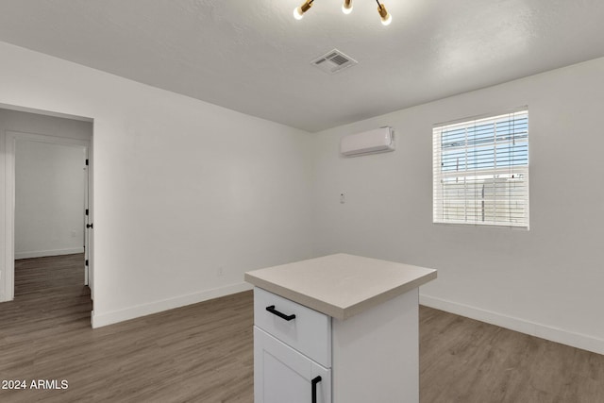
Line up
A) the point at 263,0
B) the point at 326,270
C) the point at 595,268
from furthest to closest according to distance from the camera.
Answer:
the point at 595,268 → the point at 263,0 → the point at 326,270

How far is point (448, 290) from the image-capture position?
315 cm

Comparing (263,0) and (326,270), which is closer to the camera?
(326,270)

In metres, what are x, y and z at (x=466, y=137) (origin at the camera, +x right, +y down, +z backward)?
(1.90, -0.74, -3.10)

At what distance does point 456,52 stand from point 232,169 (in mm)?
2828

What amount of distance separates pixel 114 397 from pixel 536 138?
4040mm

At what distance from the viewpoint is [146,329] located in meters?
2.62

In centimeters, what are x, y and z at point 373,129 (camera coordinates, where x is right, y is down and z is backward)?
(101, -102, -381)

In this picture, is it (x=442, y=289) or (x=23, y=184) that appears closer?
(x=442, y=289)

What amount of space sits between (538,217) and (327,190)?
2.73m

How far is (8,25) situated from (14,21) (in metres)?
0.11

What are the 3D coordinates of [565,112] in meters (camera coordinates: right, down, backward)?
(2.41, -0.81, -2.46)

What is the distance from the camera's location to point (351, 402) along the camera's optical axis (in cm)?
96

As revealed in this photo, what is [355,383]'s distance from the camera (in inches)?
38.4

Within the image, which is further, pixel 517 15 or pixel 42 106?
pixel 42 106

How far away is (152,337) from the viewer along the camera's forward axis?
2.48 meters

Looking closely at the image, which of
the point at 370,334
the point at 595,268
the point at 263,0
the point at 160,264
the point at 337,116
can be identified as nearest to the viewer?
the point at 370,334

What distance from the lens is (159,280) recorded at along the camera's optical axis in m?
3.07

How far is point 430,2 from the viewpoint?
1712mm

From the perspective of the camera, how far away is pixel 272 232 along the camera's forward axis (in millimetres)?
4230

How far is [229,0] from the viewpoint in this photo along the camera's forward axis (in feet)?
5.63

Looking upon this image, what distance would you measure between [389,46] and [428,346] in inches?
102

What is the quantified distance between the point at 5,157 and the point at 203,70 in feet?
9.43
